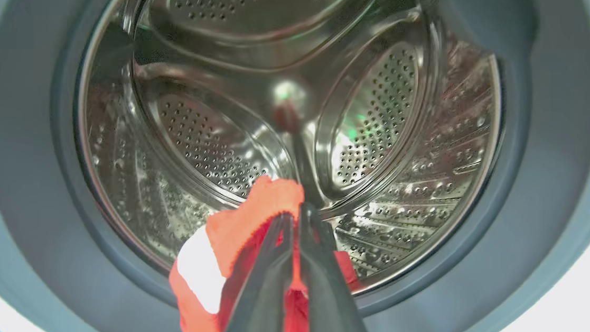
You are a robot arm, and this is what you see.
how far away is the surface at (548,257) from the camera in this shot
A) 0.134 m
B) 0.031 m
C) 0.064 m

A

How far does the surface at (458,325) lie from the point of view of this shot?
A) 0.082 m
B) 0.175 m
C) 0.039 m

B

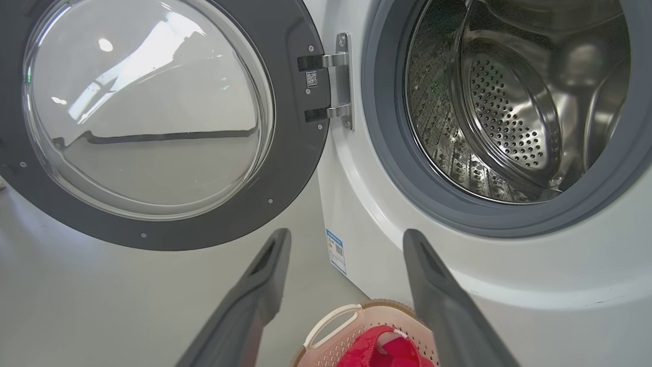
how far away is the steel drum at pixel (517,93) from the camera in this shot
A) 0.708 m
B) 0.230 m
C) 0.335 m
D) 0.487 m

D

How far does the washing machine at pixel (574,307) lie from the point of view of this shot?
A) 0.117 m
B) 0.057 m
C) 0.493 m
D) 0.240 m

D

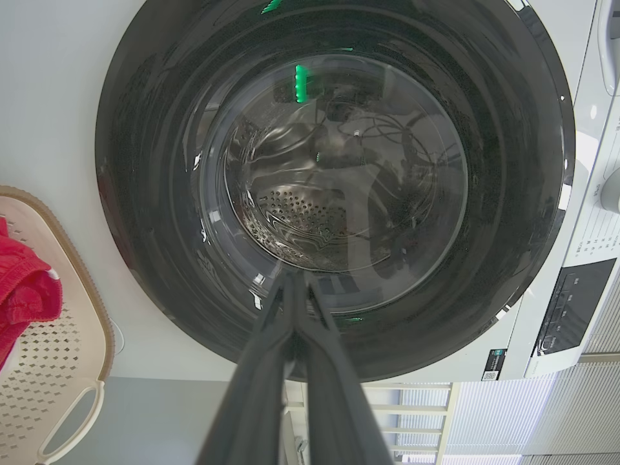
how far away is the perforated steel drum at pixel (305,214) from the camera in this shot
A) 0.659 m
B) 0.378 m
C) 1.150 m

B

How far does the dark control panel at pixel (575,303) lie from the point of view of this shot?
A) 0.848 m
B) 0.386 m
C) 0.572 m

B

